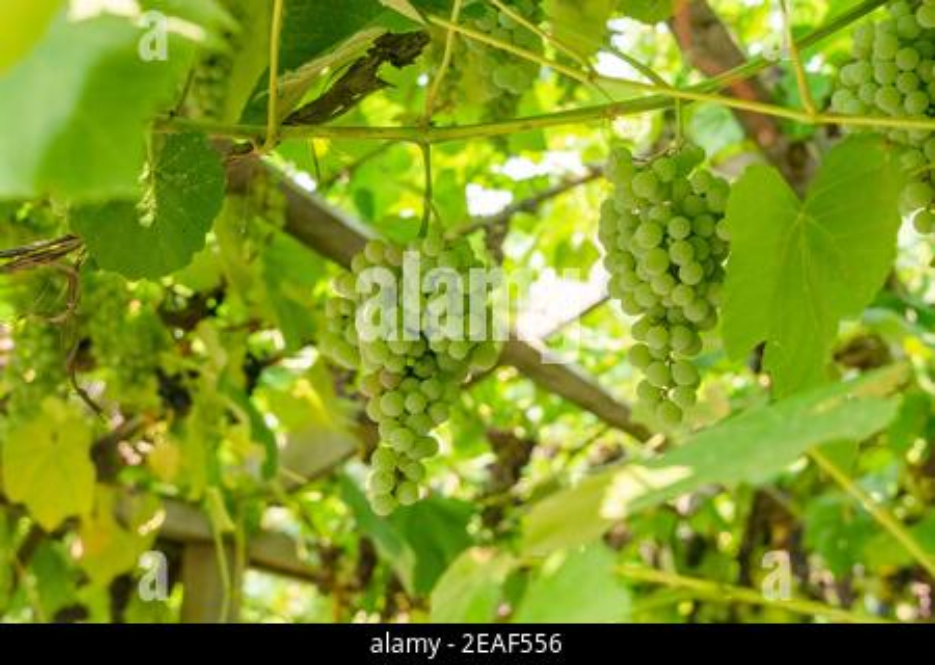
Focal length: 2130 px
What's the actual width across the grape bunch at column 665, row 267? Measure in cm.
7.1 cm.
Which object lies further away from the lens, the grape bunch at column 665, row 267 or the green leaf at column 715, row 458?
The grape bunch.
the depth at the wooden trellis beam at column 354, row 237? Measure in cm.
215.1 cm.
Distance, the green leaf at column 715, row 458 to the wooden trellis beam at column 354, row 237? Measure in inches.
48.3 in.
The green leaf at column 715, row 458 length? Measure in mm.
186 mm.
